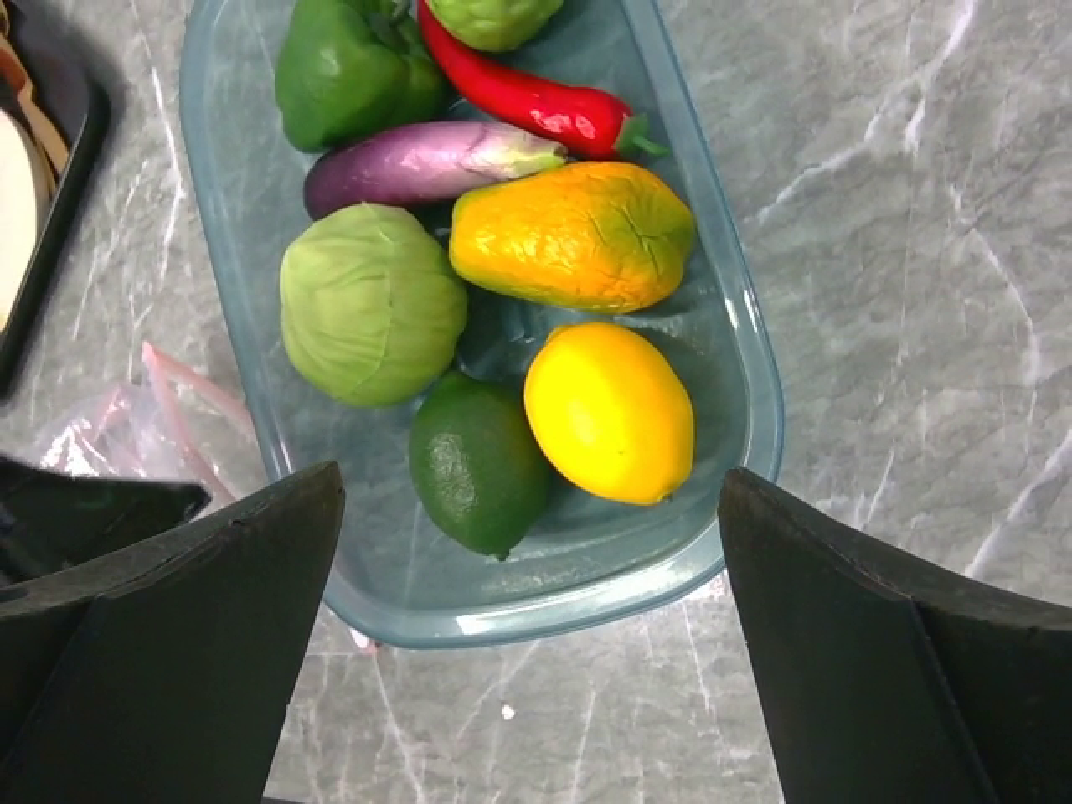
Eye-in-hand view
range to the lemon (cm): 26.6
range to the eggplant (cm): 31.2
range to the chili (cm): 30.6
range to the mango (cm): 26.7
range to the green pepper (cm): 31.7
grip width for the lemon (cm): 6.5
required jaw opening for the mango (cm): 6.0
